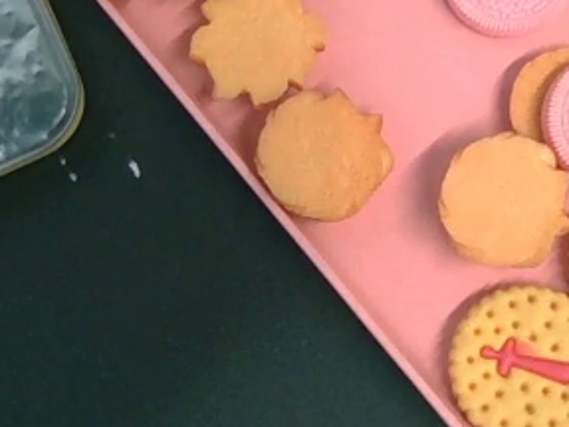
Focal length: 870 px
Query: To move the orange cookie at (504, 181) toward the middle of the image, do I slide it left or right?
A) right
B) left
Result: B
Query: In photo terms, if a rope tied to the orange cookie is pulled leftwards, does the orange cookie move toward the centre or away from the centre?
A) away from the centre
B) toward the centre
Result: B
